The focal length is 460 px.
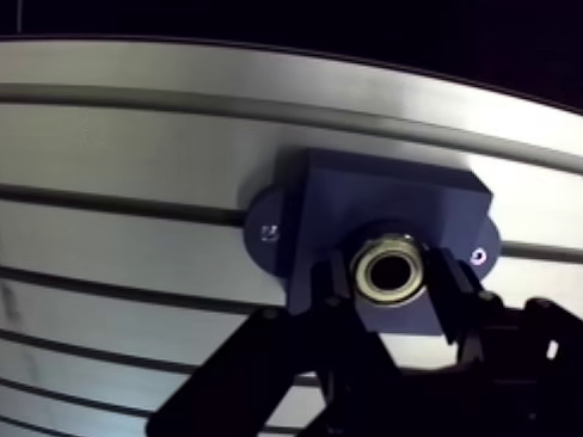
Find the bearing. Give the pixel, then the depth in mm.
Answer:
(393, 270), 177 mm

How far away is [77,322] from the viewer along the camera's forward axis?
0.763 feet

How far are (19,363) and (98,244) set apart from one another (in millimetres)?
125

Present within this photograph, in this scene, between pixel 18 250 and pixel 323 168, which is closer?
pixel 323 168

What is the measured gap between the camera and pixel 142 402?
0.862ft

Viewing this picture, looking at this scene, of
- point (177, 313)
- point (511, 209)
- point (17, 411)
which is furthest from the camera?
point (17, 411)

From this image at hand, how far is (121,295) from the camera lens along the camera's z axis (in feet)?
0.74

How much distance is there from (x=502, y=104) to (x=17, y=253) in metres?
0.25

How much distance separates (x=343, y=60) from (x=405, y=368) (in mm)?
171

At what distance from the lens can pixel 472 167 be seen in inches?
7.53

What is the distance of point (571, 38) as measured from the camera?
168mm

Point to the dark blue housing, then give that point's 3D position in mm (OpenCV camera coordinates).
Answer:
(319, 208), at (11, -4, 172)

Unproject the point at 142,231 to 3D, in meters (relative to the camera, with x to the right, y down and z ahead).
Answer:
(-0.069, 0.006, 0.206)

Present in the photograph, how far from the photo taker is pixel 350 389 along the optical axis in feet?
0.31

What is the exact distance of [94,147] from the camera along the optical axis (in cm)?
18.7

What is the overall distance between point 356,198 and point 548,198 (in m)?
0.10

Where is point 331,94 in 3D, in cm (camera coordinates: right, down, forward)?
(1.6, -4.9, 17.8)

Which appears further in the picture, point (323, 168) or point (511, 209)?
point (511, 209)

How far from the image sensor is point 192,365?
251 mm
